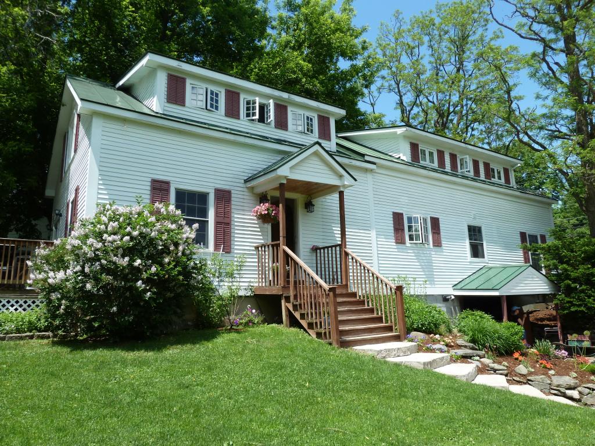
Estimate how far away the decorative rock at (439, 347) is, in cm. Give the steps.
Endpoints: (429, 347), (447, 349)
Actual size ≈ 33.5 cm
Size in the image = √((447 - 429)² + (349 - 347)²) = 18 px
Focal length ≈ 430 px
Distance from the camera = focal length · actual size / size in the image = 430 · 33.5 / 18 = 800.3 cm
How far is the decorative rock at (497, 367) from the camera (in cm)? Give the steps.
Endpoints: (488, 367), (506, 367)
Actual size ≈ 31.6 cm
Size in the image = 506 - 488 = 18 px
Distance from the camera = focal length · actual size / size in the image = 430 · 31.6 / 18 = 754.9 cm
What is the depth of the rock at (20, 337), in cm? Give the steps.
Endpoints: (4, 338), (33, 336)
Actual size ≈ 45.9 cm
Size in the image = √((33 - 4)² + (338 - 336)²) = 29 px
Distance from the camera = focal length · actual size / size in the image = 430 · 45.9 / 29 = 680.6 cm
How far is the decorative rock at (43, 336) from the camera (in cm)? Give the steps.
Endpoints: (33, 335), (51, 335)
Actual size ≈ 31.8 cm
Size in the image = 51 - 33 = 18 px
Distance from the camera = focal length · actual size / size in the image = 430 · 31.8 / 18 = 759.7 cm
